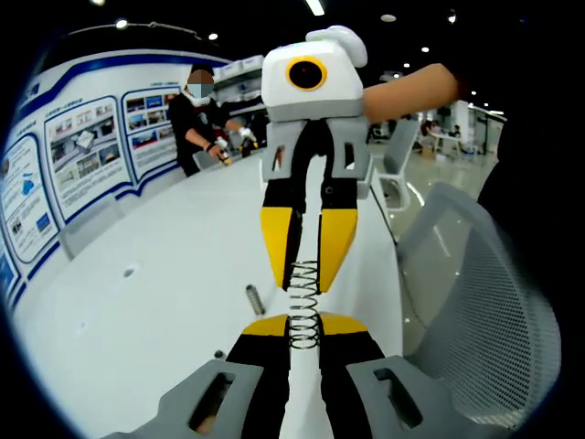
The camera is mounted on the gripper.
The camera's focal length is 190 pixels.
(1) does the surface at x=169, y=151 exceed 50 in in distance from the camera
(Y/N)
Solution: Y
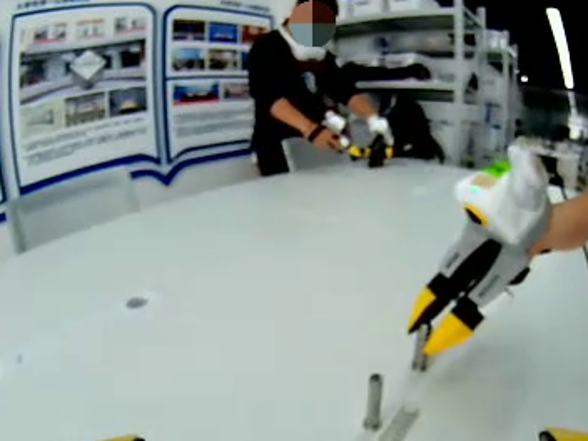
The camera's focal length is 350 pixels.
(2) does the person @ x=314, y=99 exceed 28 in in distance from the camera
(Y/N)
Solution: Y
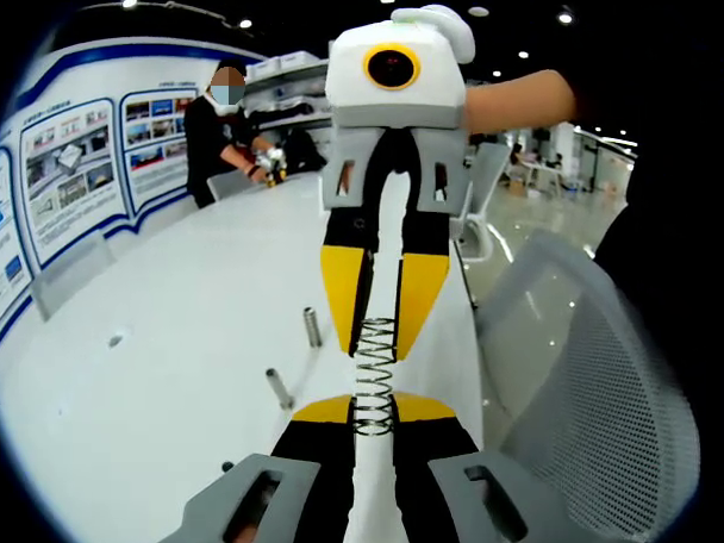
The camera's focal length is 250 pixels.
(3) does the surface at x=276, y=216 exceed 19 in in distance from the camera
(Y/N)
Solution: Y
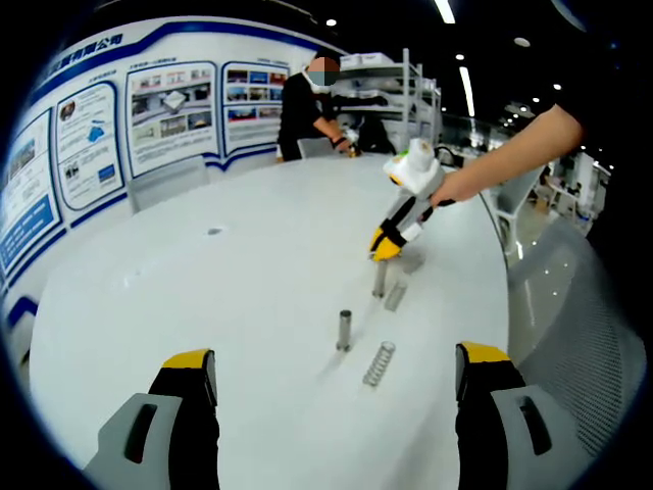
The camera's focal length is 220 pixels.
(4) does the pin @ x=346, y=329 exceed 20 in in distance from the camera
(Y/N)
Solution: N
